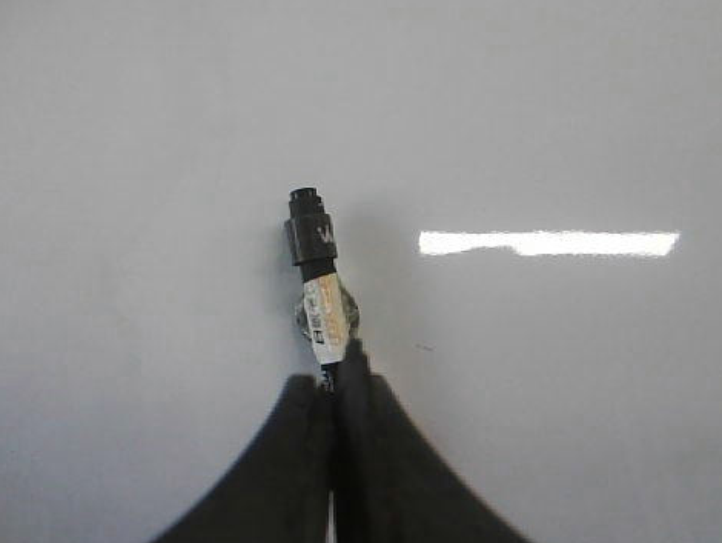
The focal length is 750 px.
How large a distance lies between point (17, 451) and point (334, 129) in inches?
8.56

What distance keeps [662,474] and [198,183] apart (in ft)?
0.849

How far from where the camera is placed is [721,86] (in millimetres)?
369

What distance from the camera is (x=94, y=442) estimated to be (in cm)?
36.1

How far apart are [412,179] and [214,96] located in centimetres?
10.7

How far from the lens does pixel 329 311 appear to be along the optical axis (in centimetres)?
33.8

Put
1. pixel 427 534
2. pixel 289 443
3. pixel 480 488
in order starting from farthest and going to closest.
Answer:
pixel 480 488 > pixel 289 443 > pixel 427 534

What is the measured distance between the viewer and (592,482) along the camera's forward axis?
1.175 ft

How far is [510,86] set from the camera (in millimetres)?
371

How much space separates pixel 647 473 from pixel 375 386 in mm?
289

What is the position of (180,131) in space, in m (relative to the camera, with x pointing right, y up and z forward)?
(-0.089, 0.069, 0.370)

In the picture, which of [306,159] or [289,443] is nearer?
[289,443]

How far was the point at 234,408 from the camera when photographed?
361 millimetres

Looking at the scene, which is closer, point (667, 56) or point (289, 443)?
point (289, 443)

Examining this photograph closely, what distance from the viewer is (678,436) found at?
1.176 feet

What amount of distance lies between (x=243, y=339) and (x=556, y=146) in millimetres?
178

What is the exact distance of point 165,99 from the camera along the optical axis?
1.218 ft

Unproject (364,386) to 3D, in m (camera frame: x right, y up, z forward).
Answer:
(0.001, -0.017, 0.109)

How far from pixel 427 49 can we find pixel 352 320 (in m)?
0.139

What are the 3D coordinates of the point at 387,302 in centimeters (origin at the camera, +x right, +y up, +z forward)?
(1.3, -1.5, 36.4)

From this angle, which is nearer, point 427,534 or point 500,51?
point 427,534

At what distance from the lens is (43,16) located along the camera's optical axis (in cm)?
37.4

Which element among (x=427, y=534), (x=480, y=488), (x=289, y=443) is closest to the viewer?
(x=427, y=534)
